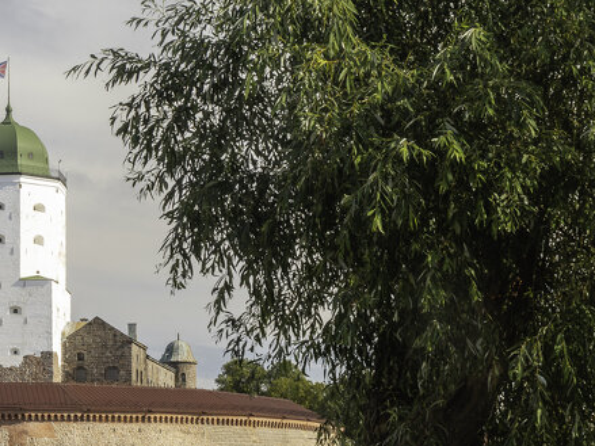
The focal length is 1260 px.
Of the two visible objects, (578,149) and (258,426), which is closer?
(578,149)

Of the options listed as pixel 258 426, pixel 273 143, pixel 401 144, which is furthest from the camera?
pixel 258 426

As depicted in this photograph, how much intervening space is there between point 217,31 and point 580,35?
2750 mm

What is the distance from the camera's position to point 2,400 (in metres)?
67.6

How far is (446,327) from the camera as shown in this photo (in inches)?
318

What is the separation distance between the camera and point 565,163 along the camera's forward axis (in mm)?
8447

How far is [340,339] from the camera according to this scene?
28.6 ft

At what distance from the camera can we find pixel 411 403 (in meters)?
9.22

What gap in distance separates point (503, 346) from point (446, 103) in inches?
67.0

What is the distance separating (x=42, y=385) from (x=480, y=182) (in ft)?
219

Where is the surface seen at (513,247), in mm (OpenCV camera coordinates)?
(1503, 174, 8938)

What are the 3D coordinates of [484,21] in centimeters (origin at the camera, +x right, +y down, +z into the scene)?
(129, -140, 894)

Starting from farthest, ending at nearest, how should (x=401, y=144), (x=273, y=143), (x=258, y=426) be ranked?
(x=258, y=426) > (x=273, y=143) > (x=401, y=144)

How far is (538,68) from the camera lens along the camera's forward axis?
29.0ft

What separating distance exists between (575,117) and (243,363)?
3.07m

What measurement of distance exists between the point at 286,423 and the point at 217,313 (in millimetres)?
66064

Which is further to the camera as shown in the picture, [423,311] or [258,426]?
[258,426]

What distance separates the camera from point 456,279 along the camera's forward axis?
8.46 m

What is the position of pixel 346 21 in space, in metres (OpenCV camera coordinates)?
(0.33, -1.39, 8.81)

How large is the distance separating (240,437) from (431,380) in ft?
211

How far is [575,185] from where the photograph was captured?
8523mm

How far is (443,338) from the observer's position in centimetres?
804

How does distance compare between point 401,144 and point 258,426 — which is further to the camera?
point 258,426
